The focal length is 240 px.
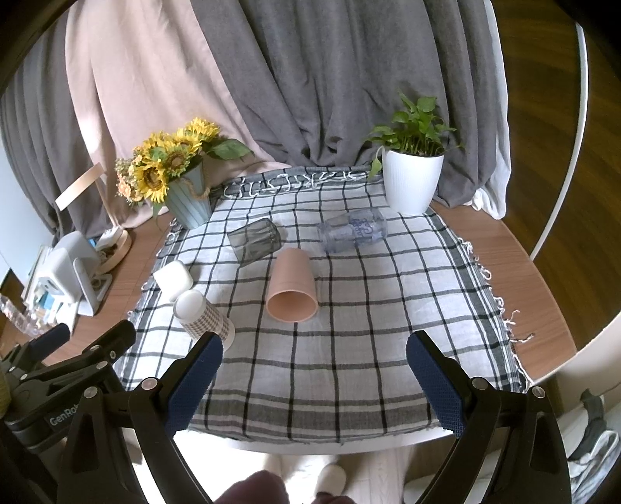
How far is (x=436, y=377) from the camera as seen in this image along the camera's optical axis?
3.03 inches

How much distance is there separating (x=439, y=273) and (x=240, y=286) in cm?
37.3

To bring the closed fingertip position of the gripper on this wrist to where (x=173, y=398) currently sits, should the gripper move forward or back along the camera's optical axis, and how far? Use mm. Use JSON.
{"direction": "back", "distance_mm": 67}

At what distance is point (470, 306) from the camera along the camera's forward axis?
341 millimetres

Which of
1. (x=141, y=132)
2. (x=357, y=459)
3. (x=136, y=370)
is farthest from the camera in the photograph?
(x=357, y=459)

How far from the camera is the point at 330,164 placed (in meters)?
0.644

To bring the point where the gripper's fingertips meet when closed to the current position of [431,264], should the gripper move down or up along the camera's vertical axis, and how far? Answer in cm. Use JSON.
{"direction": "up", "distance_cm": 4.1}

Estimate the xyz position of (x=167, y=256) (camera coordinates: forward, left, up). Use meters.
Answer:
(0.525, 0.371, 0.026)

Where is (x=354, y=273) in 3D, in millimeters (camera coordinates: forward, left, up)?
(427, -73, -12)

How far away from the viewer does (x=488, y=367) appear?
10.42 inches

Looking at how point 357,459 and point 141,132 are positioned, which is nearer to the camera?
point 141,132

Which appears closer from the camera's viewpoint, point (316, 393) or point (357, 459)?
point (316, 393)

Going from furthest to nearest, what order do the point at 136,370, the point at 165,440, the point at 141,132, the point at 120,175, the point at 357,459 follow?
the point at 357,459 > the point at 141,132 > the point at 120,175 > the point at 136,370 > the point at 165,440

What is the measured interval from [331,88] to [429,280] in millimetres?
469

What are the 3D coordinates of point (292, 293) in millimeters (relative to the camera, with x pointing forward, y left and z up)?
(387, 35, -44)

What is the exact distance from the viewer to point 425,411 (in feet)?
0.809

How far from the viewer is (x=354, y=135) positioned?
1.758 ft

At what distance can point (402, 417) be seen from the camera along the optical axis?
0.248 meters

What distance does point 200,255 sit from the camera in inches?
20.18

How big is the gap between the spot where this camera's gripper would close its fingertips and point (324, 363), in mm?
215

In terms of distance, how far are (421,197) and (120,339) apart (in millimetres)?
563

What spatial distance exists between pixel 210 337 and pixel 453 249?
0.478 meters

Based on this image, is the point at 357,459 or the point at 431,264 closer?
the point at 431,264

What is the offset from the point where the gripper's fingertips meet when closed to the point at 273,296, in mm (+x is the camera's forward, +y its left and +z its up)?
(198, 58, -5)

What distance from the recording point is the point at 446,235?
1.509ft

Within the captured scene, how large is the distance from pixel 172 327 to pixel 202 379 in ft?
1.236

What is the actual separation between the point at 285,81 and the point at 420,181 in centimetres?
39.4
